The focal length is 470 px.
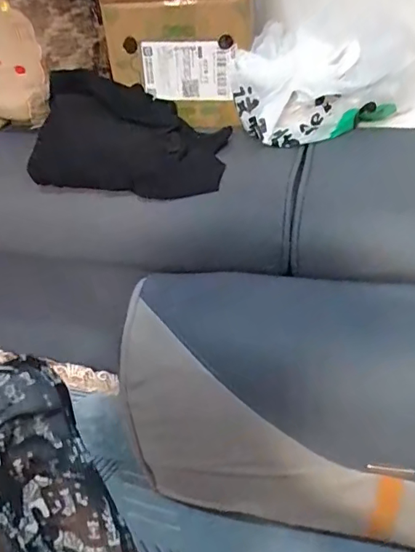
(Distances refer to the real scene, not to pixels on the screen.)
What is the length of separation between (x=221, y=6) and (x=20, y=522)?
1.999 ft

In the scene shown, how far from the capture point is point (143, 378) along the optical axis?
1.652 ft

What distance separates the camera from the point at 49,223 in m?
0.636

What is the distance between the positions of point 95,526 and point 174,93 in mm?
606

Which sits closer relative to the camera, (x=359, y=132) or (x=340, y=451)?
(x=340, y=451)

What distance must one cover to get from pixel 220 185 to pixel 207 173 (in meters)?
0.028

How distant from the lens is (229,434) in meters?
0.500

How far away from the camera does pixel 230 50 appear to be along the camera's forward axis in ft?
2.078

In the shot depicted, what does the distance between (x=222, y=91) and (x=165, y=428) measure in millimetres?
445

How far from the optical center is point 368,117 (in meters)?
0.639

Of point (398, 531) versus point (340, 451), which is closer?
point (340, 451)

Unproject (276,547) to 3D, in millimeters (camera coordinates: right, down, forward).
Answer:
(87, 341, 584)

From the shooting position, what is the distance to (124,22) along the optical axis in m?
0.641

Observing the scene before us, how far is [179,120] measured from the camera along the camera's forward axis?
2.183 ft

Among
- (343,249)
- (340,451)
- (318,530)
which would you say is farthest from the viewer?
(318,530)

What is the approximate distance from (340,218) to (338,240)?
2.8cm

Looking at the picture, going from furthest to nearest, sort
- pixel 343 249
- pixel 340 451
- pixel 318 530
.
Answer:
1. pixel 318 530
2. pixel 343 249
3. pixel 340 451

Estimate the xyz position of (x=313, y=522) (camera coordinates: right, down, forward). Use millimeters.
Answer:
(131, 306, 577)

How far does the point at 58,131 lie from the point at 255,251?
32.8 centimetres

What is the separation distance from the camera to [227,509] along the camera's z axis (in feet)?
1.976

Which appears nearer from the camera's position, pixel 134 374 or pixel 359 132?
pixel 134 374

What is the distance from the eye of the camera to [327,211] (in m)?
0.553

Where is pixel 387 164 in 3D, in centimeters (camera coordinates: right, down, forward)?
(21.6, -13.4, 55.9)
